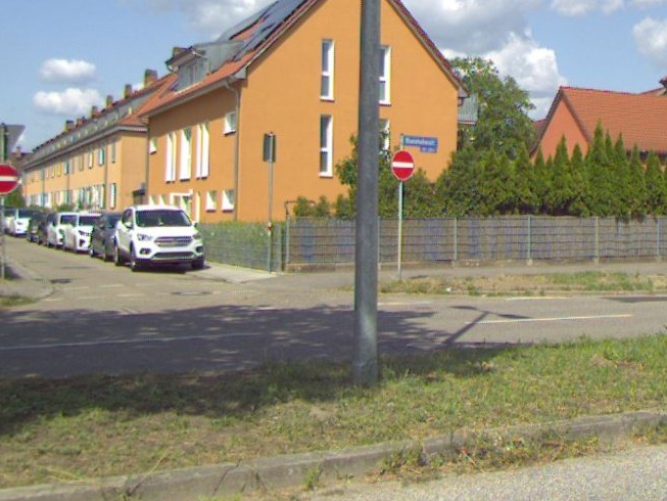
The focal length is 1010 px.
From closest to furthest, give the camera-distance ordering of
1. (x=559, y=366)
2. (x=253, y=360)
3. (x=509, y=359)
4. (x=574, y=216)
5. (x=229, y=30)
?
(x=559, y=366) → (x=509, y=359) → (x=253, y=360) → (x=574, y=216) → (x=229, y=30)

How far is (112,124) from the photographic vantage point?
62617mm

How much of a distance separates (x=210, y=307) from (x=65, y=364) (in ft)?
19.1

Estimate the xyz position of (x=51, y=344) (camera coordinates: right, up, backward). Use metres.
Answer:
(-2.93, -0.93, -11.25)

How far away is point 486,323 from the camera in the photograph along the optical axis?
1272 cm

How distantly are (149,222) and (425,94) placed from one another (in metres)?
17.0

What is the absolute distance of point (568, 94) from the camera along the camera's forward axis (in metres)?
34.2

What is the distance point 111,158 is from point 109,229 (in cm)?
3177

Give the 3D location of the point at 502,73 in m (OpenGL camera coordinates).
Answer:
(10.40, 10.39, -60.34)

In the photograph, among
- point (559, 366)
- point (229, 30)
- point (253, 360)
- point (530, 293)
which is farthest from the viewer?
point (229, 30)

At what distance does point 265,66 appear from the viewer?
38.3m

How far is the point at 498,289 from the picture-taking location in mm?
18229

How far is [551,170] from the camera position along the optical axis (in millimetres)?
26388

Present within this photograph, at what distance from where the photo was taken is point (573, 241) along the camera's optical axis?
2669 cm

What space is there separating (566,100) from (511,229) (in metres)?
10.2

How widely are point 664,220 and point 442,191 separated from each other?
708 cm

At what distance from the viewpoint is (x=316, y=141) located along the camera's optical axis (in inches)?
1550

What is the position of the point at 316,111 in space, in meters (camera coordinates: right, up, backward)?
(-0.56, 5.17, -39.18)

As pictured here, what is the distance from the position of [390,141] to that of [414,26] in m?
20.7

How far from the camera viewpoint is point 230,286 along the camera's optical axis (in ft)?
63.0

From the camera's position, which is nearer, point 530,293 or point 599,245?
point 530,293

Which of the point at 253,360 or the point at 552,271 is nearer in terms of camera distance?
the point at 253,360

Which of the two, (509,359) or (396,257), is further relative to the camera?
(396,257)
